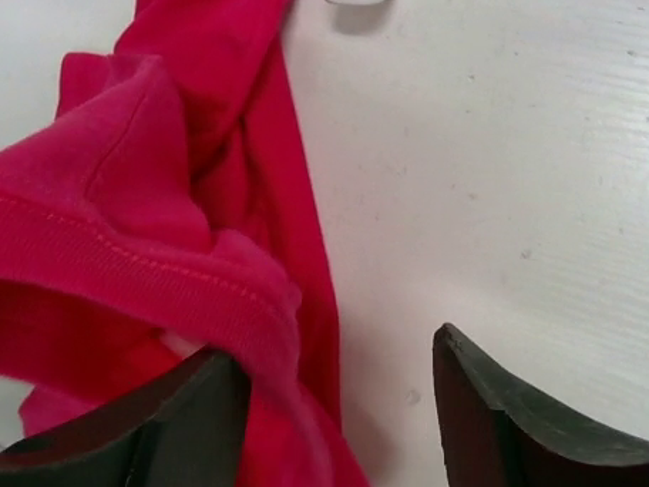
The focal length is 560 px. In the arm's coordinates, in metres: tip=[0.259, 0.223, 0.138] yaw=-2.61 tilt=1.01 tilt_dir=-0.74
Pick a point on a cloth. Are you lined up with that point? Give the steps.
Cloth: at (151, 220)
Going straight down, the gripper lands at: (463, 321)
Gap right in the picture ≈ -0.076 m
Gap up in the picture ≈ 0.038 m
Picture right, in the arm's axes = (cos(yaw), sin(yaw)) = (cos(-2.61), sin(-2.61)) = (-0.862, -0.507)
Picture up, in the arm's axes = (-sin(yaw), cos(yaw)) = (0.507, -0.862)
Move = gap right · picture right + gap up · picture up = -0.076 · (-0.862, -0.507) + 0.038 · (0.507, -0.862) = (0.085, 0.006) m
New position = tip + move = (0.259, 0.223) + (0.085, 0.006) = (0.344, 0.229) m
Length of the move = √(0.085² + 0.006²) = 0.085 m
Lined up (within 0.02 m)? 0.085 ≥ 0.02, so no
